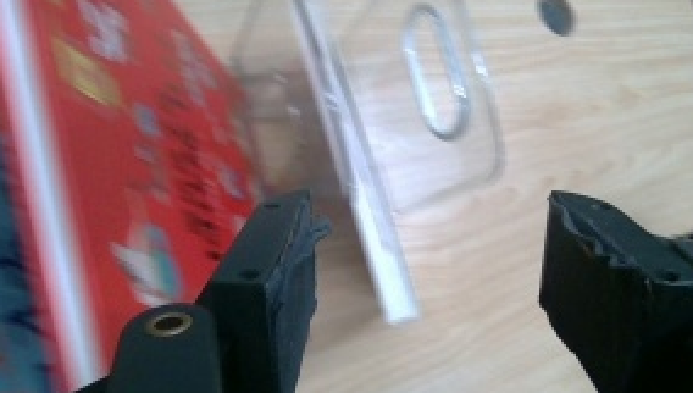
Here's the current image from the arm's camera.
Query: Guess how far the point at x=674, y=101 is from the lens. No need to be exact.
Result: Roughly 58 cm.
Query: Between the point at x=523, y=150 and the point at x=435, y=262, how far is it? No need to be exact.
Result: Roughly 15 cm.
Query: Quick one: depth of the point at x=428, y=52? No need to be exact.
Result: Roughly 33 cm.
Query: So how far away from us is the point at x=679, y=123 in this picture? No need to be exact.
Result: Roughly 58 cm.
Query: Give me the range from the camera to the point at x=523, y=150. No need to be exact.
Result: Roughly 48 cm.
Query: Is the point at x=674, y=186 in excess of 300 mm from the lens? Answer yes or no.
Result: Yes.
